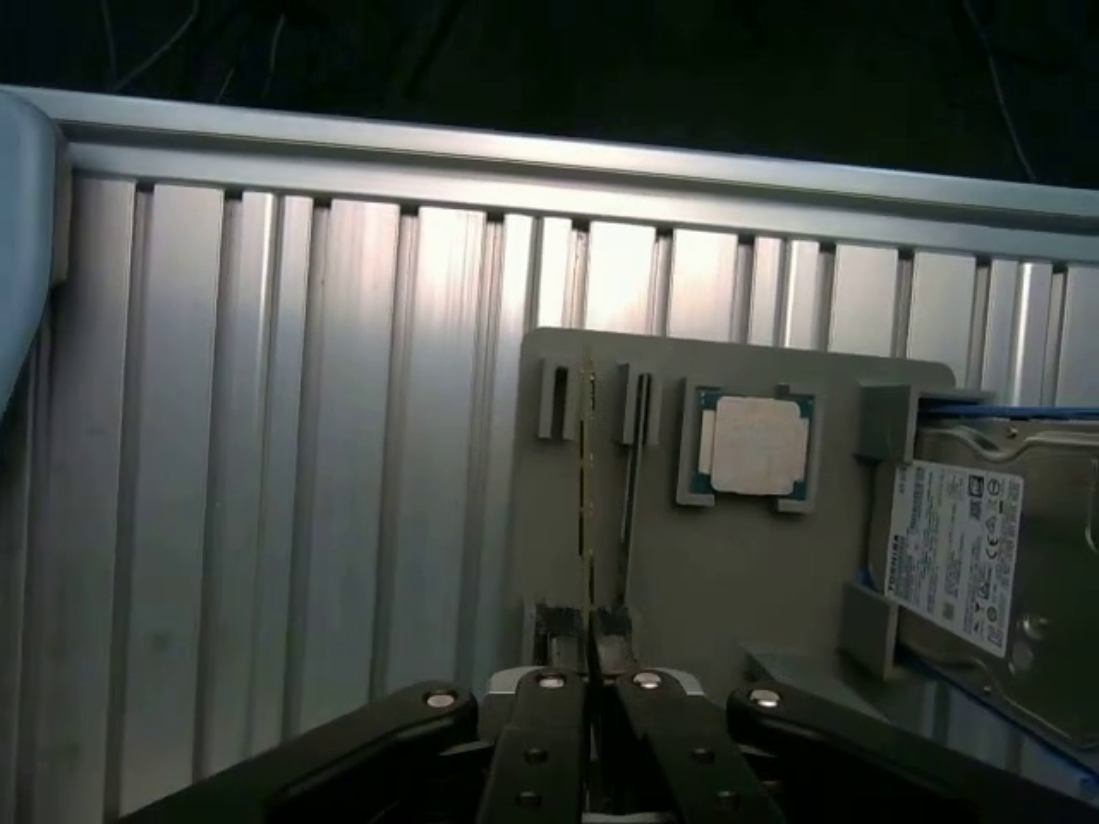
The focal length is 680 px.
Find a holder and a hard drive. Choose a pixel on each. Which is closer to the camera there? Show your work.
Holder: at (720, 584), depth ≈ 31.4 cm
Hard drive: at (959, 551), depth ≈ 24.9 cm
Compare the depths: 24.9 < 31.4
Closer to the camera: hard drive
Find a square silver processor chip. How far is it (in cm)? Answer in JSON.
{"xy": [758, 447], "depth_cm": 30.0}
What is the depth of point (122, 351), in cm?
30.5
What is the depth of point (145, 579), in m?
0.307
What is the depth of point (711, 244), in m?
0.320
